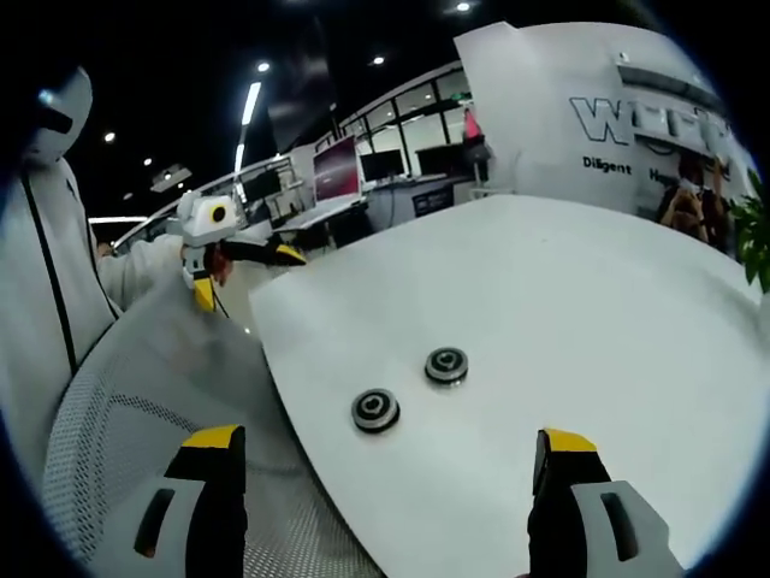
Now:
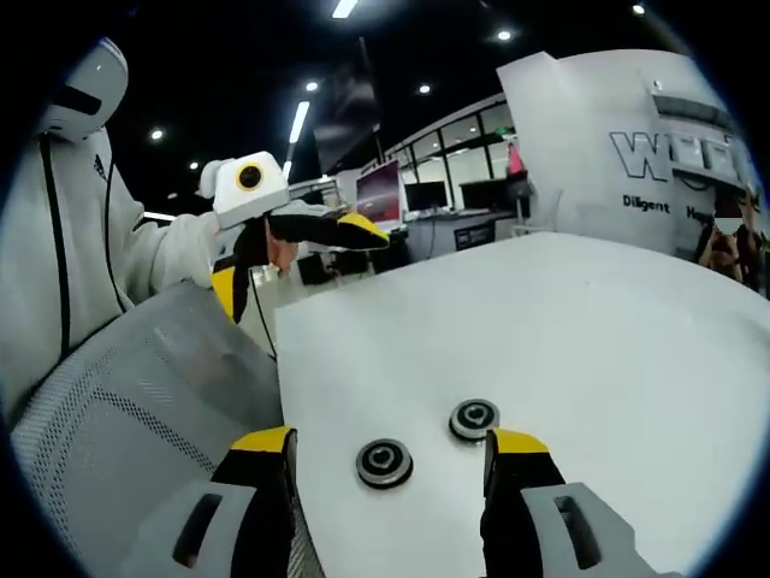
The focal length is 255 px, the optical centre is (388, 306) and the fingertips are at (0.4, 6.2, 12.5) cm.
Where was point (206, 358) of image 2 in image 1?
[194, 347]
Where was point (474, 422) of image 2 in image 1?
[446, 366]
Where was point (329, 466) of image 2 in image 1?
[326, 420]
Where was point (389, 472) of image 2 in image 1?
[380, 416]
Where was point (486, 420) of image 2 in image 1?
[455, 365]
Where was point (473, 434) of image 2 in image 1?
[446, 376]
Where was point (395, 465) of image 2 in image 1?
[384, 410]
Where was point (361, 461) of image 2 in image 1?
[356, 410]
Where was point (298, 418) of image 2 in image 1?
[289, 383]
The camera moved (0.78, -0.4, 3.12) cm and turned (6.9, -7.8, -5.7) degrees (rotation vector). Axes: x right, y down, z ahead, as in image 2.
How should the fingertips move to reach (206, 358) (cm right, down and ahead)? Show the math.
Match in image 1: (194, 347)
Lens distortion: too large to triangulate
Depth by eye ~ 25.7 cm
Right of the camera ~ -22.9 cm
Down from the camera ~ 6.6 cm
From the fingertips = (right, down, depth) - fingertips = (-22.9, 6.6, 25.7) - (0.4, 6.2, 12.5) = (-23.3, 0.4, 13.2) cm
Is that point where the fingertips would close? no
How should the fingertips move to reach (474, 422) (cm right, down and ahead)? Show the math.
Match in image 1: (446, 366)
Lens distortion: too large to triangulate
Depth by eye ~ 17.9 cm
Right of the camera ~ 6.9 cm
Down from the camera ~ 9.2 cm
From the fingertips = (right, down, depth) - fingertips = (6.9, 9.2, 17.9) - (0.4, 6.2, 12.5) = (6.5, 3.0, 5.4) cm
Is that point where the fingertips would close? no
